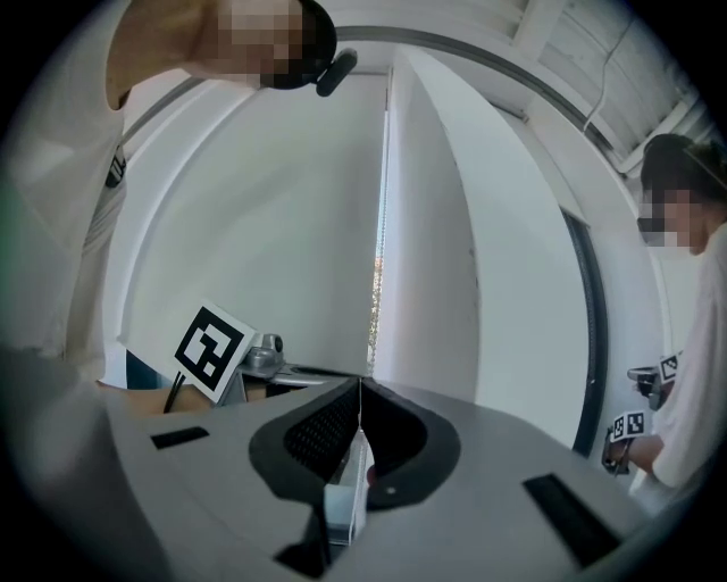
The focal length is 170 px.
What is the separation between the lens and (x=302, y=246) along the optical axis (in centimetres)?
28.3

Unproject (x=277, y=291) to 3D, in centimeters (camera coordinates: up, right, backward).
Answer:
(0.2, -14.2, -26.4)

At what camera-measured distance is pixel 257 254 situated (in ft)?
0.904

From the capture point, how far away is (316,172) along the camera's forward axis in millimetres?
320

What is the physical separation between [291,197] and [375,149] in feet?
0.776

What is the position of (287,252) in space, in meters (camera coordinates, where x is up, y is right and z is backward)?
(0.069, -0.132, -0.279)

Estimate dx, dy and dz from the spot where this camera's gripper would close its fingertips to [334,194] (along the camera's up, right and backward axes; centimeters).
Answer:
(24.5, -5.2, -20.2)

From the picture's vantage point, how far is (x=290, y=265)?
0.900 ft

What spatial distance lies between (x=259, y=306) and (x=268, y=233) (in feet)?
0.442

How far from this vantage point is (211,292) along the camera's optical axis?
0.839 feet

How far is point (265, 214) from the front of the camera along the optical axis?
0.293 meters

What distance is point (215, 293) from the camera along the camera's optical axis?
255mm

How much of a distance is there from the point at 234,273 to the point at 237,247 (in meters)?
0.053

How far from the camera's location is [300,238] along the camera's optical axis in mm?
286

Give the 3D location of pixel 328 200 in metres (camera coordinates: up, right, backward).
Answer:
(0.178, -0.069, -0.305)

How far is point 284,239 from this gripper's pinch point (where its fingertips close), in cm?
26.8

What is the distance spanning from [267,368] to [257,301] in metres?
0.179

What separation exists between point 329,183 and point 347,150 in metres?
0.120

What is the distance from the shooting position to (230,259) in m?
0.271

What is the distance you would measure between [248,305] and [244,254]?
3.81 inches
